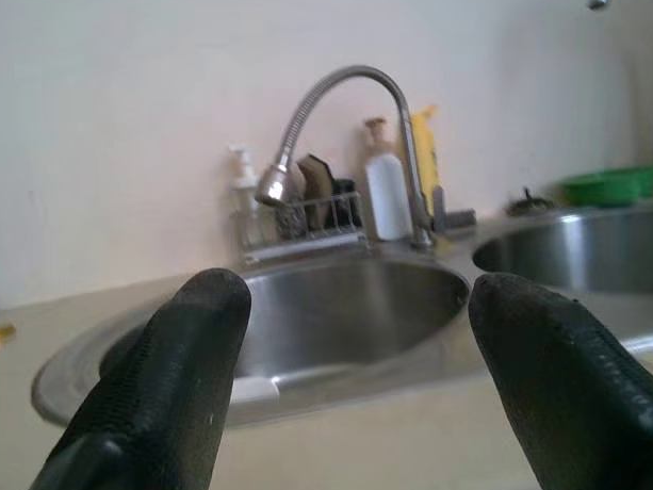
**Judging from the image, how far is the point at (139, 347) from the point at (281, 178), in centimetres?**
approx. 42.3 centimetres

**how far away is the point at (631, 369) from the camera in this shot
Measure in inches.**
approx. 2.4 inches

